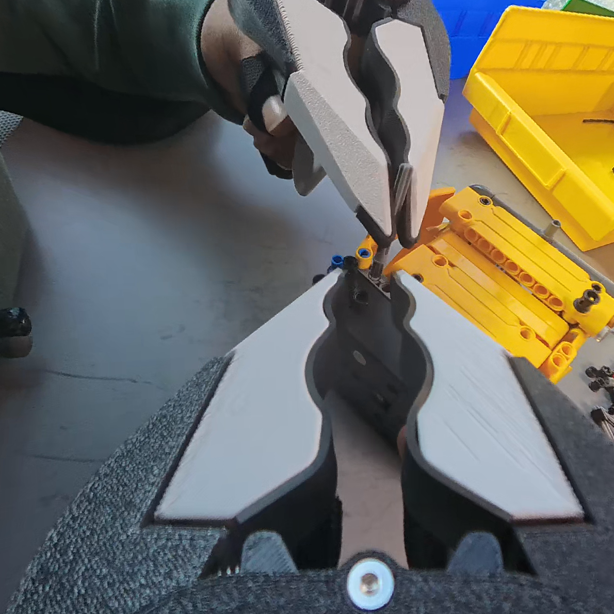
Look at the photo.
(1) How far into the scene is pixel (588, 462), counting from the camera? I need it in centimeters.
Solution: 6.3 centimeters.
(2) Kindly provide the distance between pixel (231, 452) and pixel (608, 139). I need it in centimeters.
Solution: 59.3 centimeters.
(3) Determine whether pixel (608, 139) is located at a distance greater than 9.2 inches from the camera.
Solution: Yes.
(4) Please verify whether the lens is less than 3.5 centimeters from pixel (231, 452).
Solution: No.
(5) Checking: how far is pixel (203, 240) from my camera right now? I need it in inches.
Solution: 10.7 inches.
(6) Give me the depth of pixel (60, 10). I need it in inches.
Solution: 10.7 inches.
